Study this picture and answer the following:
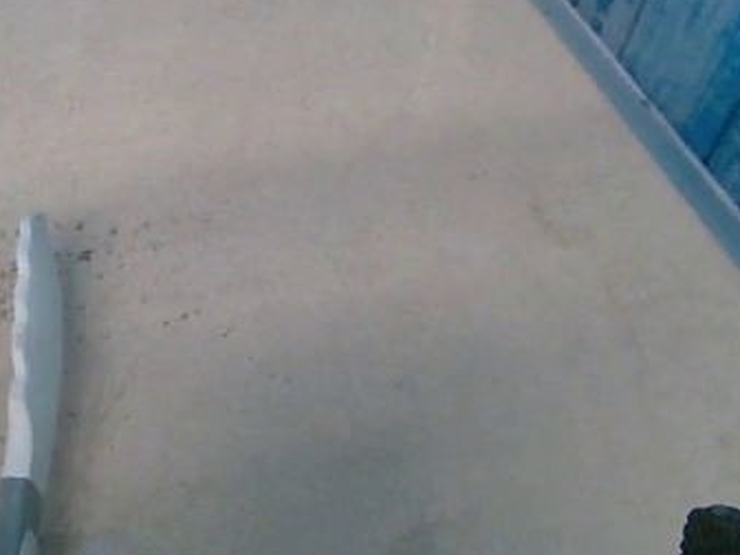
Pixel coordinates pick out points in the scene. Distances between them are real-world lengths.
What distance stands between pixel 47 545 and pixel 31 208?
0.402ft

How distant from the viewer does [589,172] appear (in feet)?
1.132

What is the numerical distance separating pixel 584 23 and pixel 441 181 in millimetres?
209

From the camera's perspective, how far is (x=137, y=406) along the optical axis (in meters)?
0.251

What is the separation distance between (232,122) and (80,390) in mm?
130

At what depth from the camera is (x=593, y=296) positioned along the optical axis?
1.008ft

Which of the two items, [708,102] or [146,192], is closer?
[146,192]

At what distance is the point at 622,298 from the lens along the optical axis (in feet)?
1.012

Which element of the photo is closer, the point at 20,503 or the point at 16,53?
the point at 20,503

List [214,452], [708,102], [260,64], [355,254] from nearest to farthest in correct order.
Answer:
[214,452]
[355,254]
[260,64]
[708,102]

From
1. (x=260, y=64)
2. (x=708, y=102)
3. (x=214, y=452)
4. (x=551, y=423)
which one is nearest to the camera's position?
(x=214, y=452)

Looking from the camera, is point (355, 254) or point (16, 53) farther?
point (16, 53)

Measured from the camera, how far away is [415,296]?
29.4 centimetres

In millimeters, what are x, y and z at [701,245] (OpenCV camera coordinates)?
(118, -12, 330)

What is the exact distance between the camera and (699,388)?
0.290 metres

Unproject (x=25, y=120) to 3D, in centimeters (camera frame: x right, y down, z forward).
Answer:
(-13.2, -6.1, 31.6)

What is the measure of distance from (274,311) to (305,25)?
15.7 centimetres

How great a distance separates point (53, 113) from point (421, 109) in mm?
146

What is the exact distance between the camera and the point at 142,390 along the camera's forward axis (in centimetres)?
25.4

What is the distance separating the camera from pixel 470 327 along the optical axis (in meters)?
0.290

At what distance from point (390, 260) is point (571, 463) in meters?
0.088

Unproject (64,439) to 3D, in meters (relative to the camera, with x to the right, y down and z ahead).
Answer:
(-0.088, 0.047, 0.240)

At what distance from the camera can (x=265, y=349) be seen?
271mm
